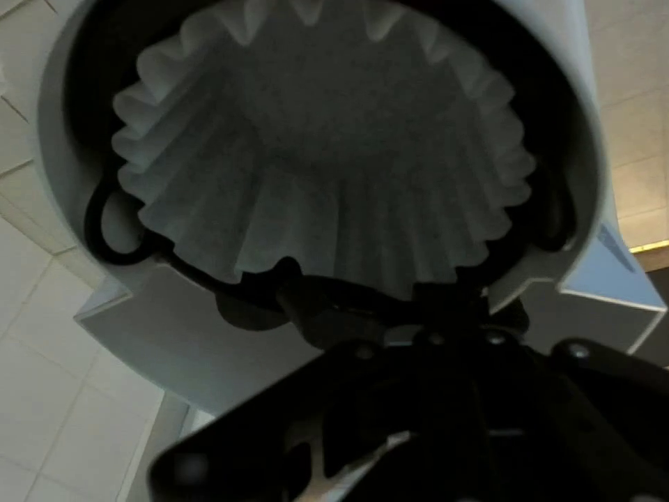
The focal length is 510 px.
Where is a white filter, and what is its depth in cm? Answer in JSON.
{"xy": [318, 140], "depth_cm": 20.3}
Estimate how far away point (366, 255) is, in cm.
19.6
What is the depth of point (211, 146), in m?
0.183
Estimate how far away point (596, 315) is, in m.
0.167
